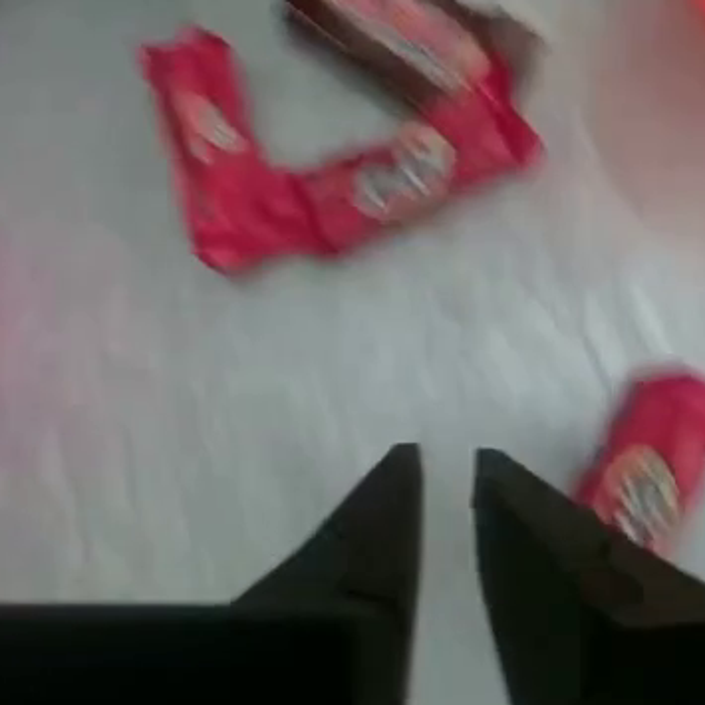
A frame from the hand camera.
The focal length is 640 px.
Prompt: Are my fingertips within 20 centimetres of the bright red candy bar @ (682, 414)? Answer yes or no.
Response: yes

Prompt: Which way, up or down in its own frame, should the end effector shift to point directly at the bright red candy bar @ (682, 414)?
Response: down

